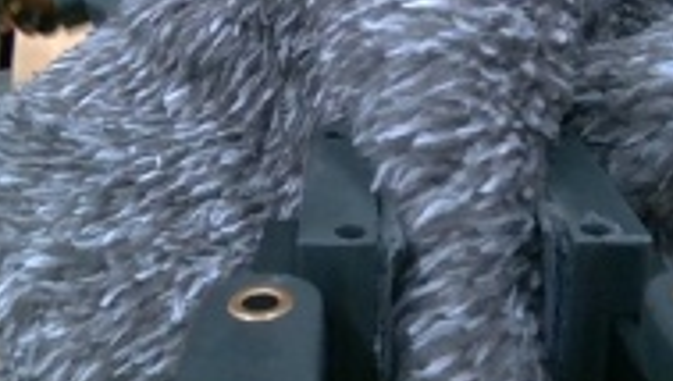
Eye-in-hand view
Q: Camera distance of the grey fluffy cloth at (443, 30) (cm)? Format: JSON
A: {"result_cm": 8}
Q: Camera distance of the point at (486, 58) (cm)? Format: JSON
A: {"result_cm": 8}
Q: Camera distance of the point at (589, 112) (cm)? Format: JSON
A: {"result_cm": 9}
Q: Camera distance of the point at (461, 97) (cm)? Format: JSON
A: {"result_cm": 8}
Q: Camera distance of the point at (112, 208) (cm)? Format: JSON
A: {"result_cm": 10}
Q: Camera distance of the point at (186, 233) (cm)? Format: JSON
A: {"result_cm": 10}
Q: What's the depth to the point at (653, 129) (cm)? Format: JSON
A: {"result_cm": 9}
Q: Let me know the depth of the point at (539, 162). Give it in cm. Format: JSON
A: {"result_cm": 8}
